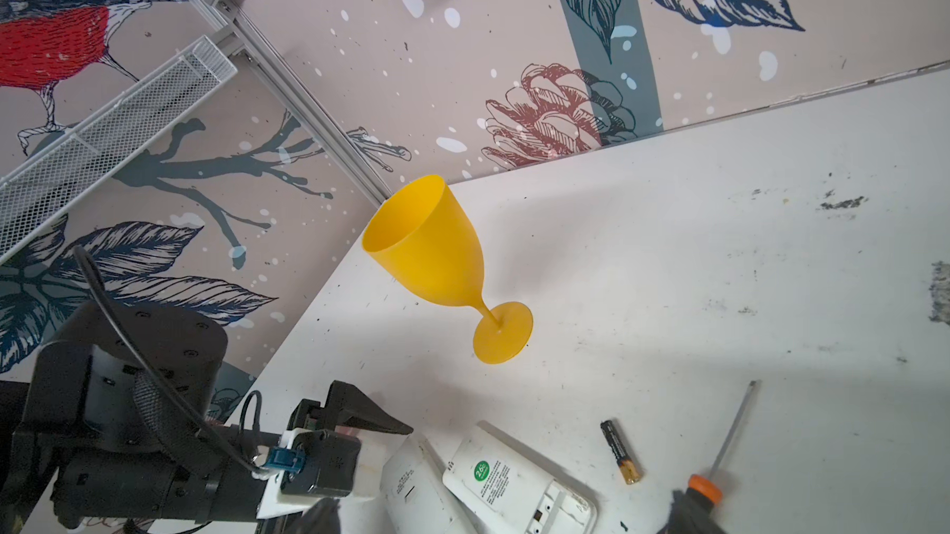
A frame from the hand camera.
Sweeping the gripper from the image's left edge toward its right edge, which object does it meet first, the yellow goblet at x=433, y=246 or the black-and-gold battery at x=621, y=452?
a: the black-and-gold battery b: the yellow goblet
b
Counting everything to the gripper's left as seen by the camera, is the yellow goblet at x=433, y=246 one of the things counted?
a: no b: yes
b
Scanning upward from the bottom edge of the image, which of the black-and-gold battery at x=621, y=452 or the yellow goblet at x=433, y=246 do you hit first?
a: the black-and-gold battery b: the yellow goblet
a
